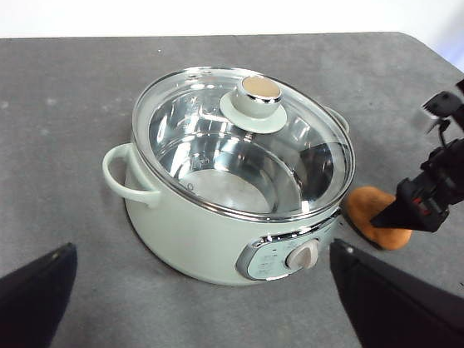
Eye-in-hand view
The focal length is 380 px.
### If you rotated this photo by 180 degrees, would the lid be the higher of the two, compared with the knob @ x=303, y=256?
No

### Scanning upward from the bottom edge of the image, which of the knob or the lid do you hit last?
The lid

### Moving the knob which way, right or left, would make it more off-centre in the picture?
Right

